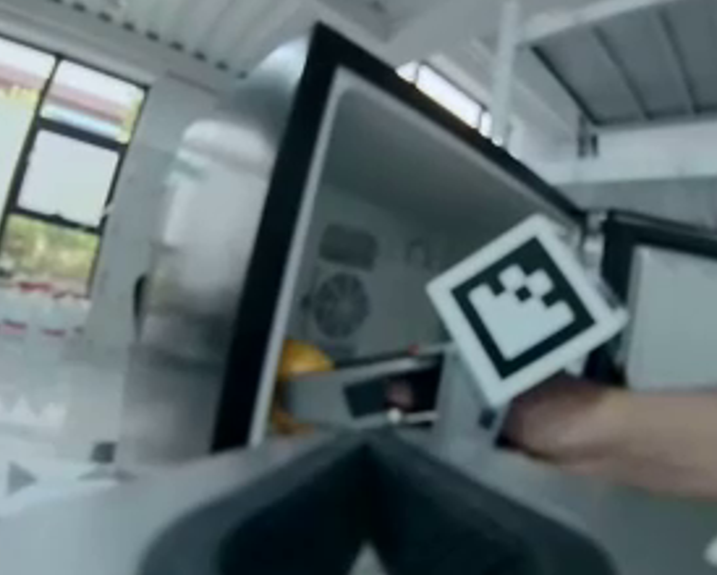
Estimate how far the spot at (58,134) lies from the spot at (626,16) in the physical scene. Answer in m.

~3.962 metres.

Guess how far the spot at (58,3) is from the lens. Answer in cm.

~238.8 centimetres.

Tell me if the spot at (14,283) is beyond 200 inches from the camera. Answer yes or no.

No.

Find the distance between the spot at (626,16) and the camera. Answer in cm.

~70.9 centimetres.

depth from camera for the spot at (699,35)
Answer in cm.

~67.9 centimetres.

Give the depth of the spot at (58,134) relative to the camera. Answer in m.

~2.802 metres.

